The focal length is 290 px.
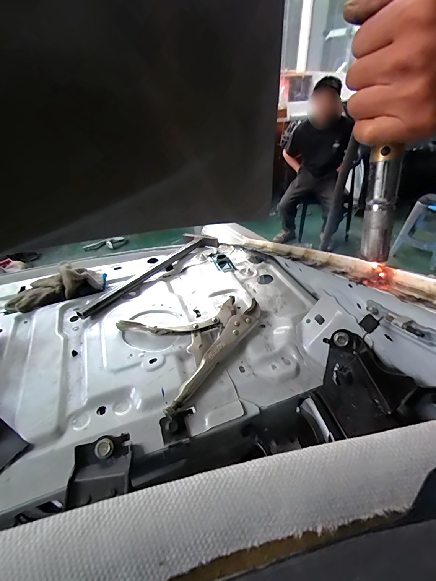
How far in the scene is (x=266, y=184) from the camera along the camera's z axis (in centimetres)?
51.0

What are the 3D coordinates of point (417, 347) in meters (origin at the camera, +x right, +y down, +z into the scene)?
(0.189, 0.054, 0.276)

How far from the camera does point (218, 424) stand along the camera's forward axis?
1.146 ft

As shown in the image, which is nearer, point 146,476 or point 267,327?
point 146,476

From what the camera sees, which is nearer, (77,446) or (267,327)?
(77,446)

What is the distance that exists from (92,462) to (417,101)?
1.422 feet

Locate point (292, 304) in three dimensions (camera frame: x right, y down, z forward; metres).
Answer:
(0.121, 0.024, 0.477)

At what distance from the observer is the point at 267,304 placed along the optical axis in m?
0.485

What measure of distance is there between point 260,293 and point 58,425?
34.4 cm

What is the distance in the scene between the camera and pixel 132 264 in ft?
2.025

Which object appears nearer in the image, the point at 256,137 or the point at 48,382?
the point at 48,382

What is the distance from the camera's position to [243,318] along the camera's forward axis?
43.9cm

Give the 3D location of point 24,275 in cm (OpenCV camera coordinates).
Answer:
(-39.5, -3.1, 59.4)

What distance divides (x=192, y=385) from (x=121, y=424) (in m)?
0.093

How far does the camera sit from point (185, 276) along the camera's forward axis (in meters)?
0.577

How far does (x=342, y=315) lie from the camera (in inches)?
15.49

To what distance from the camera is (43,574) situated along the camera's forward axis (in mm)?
71

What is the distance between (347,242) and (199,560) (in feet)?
9.074

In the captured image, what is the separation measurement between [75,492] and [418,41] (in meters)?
0.457

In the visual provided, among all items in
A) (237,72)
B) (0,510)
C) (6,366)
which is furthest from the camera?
(6,366)

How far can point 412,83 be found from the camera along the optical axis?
19.2 cm

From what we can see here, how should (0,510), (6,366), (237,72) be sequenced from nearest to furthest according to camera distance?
(0,510), (237,72), (6,366)

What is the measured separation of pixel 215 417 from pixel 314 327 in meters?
0.180
